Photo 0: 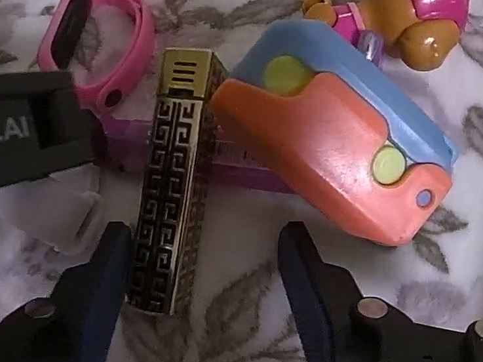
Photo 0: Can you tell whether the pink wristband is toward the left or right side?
left
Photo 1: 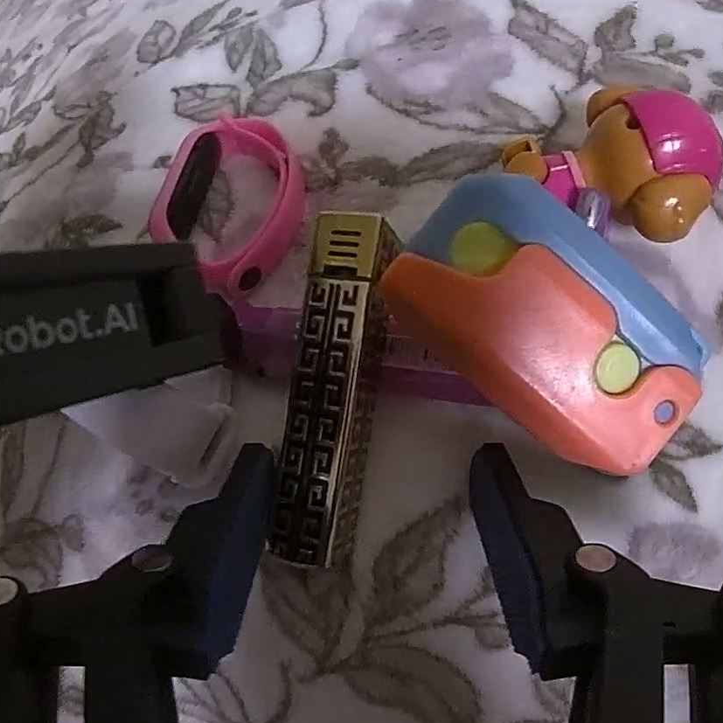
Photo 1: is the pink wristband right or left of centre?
left
